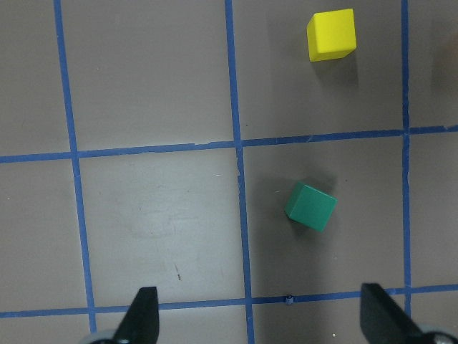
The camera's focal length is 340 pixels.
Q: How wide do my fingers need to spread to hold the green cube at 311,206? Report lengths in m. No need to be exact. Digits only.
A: 0.06
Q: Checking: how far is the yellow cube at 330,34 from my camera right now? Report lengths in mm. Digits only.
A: 413
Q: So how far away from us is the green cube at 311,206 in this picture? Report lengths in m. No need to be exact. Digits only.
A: 0.44
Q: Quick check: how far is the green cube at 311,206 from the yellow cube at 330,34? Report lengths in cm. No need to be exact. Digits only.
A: 22
